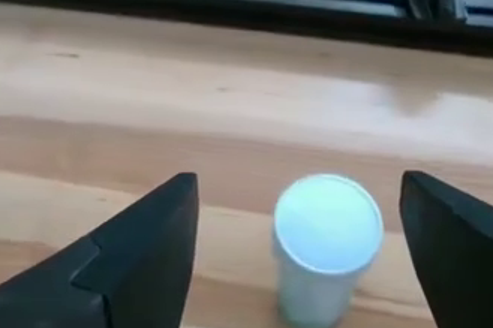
Prompt: Left/right offset of the white-capped medicine bottle located at x=325, y=250 with respect to the end effector in meters? Return JSON. Positive means right.
Response: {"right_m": 0.004}

Prompt: To aim at the white-capped medicine bottle located at x=325, y=250, must I shift up or down in what my camera sees? Return JSON.
Response: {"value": "down"}

